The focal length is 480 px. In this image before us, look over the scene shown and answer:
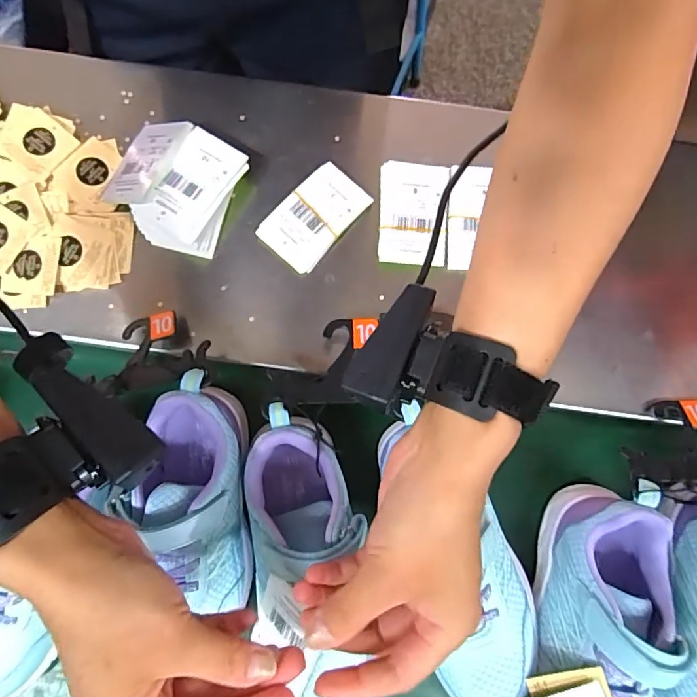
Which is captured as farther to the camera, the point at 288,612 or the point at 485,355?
the point at 288,612

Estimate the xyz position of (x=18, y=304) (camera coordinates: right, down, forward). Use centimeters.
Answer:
(-24.9, -3.3, 35.4)

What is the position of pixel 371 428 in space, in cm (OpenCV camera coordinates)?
(1.7, 6.1, 36.6)

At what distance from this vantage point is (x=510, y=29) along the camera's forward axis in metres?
1.250

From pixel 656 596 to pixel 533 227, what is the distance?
0.848ft

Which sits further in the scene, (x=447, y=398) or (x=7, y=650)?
(x=7, y=650)

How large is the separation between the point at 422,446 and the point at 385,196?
22.3 centimetres

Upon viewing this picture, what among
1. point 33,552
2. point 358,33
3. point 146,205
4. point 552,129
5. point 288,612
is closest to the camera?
point 33,552

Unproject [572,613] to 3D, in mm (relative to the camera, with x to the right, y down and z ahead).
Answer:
(141, 167, 310)

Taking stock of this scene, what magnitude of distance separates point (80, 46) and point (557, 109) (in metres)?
0.481

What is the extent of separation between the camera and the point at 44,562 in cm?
18.9

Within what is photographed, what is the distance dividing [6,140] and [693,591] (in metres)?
0.579

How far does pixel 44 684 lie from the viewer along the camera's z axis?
1.075 feet

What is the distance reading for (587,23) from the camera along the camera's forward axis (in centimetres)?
20.1

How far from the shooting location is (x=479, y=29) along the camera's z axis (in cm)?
123.4

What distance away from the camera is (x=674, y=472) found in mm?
327

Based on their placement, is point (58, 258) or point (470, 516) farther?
point (58, 258)

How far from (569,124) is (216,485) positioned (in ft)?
0.895

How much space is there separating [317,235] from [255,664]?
10.82 inches

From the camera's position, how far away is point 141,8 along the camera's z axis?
43.2cm

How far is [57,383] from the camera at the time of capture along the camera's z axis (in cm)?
24.1

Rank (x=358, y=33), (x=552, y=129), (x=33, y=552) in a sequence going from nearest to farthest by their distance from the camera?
1. (x=33, y=552)
2. (x=552, y=129)
3. (x=358, y=33)

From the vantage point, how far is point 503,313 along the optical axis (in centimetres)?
22.0
